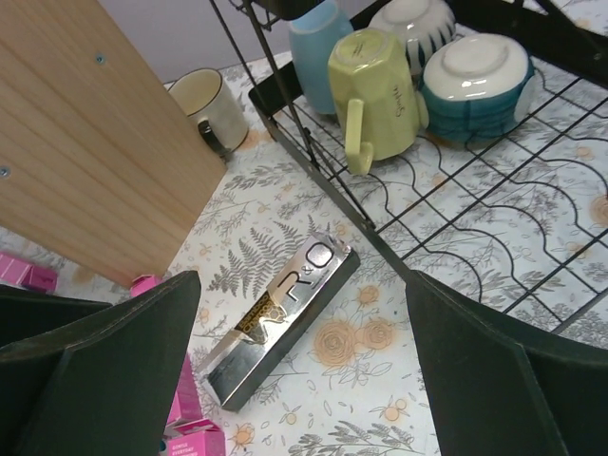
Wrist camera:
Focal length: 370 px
Suppose the lens faces north horizontally: is the pink carton at (186,406) more to the east or west of the image centre?
west
Which side of the cream mug at (201,92), right or left in the image, would need padding to protect it from a sideways knock against the yellow-green mug at (370,78)?
right
To swap the places of the cream mug at (201,92) and the yellow-green mug at (370,78), which way in the image must the cream mug at (201,92) move, left or right?
right
